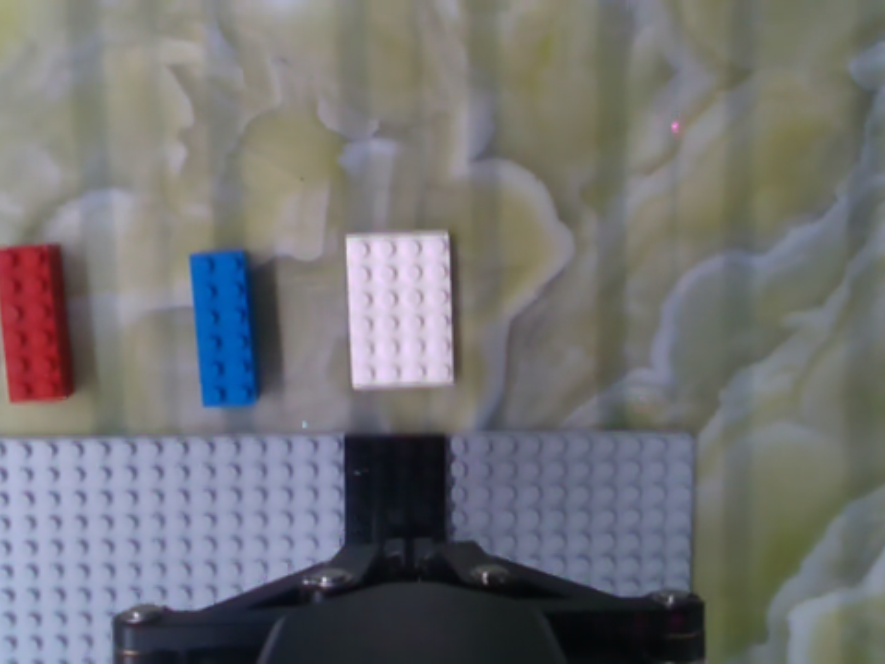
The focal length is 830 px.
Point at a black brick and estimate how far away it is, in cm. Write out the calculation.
Location: (395, 487)
Edges: (345, 489), (448, 489)
Size in the image = 448 − 345 = 103 px
Physical size ≈ 3.3 cm
Distance = focal length × physical size ÷ size in the image = 830 × 3.3 ÷ 103 = 26.6 cm
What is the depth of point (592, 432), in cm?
26.7
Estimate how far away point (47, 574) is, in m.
0.265
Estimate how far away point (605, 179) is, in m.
0.262
